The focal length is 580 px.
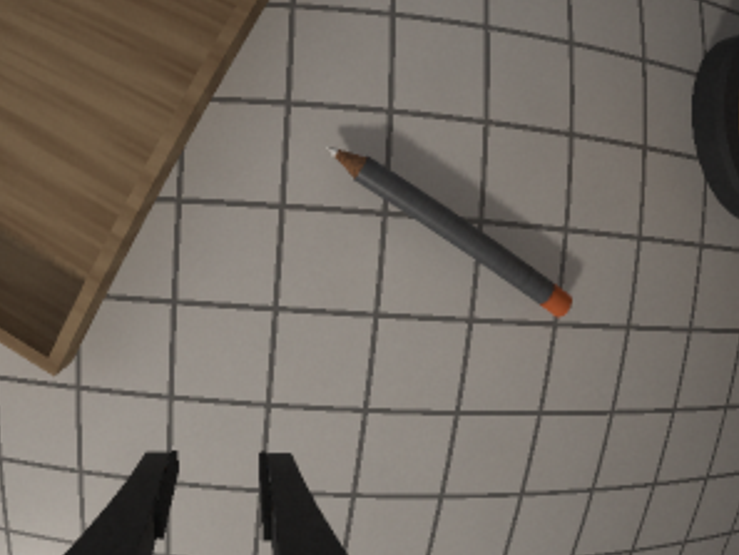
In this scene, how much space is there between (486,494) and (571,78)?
0.18m

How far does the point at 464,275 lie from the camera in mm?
225

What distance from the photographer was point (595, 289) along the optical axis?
236 mm

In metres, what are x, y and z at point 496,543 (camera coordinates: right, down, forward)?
(0.063, 0.120, 0.246)

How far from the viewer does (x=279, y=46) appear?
0.20m

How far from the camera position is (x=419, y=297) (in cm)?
22.4

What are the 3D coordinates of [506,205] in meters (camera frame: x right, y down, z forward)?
(0.054, -0.028, 0.225)

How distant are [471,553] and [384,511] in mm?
51

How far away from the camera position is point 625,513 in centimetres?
25.7

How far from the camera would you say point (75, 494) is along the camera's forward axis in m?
0.21

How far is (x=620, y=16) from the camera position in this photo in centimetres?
22.4

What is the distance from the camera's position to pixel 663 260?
24.1 cm

